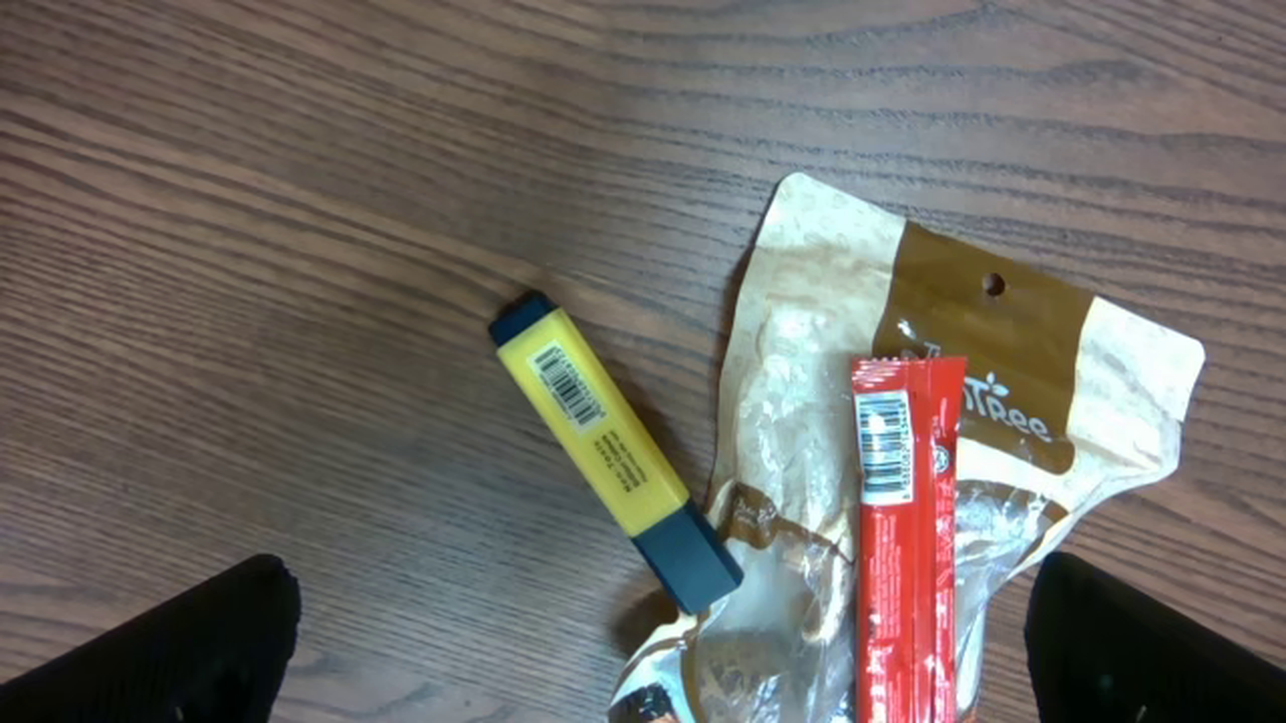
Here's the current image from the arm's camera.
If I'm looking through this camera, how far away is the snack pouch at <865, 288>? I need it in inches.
8.0 inches
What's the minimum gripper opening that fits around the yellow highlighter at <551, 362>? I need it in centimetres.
2.4 centimetres
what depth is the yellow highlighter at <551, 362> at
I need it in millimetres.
204 millimetres
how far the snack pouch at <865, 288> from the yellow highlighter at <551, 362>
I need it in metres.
0.100 metres
